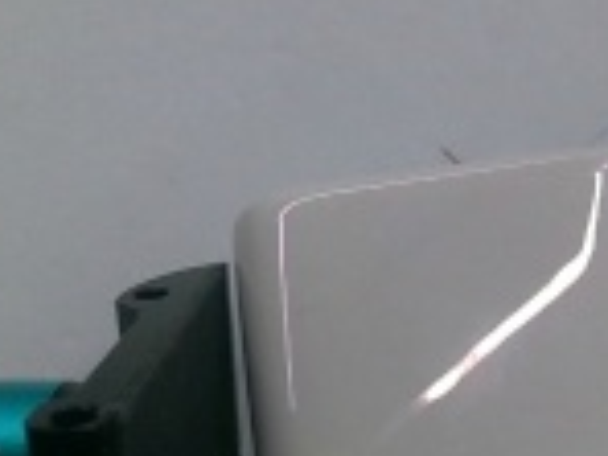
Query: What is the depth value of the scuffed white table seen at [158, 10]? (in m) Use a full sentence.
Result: The distance between the lens and the scuffed white table seen at [158, 10] is 0.147 metres.
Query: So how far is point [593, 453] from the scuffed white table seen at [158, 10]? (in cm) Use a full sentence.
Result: The estimated distance from the scuffed white table seen at [158, 10] to point [593, 453] is 10.0 centimetres.
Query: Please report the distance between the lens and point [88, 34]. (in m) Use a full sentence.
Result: From the lens, point [88, 34] is about 0.146 metres away.
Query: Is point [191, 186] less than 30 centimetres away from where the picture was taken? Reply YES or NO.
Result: YES.
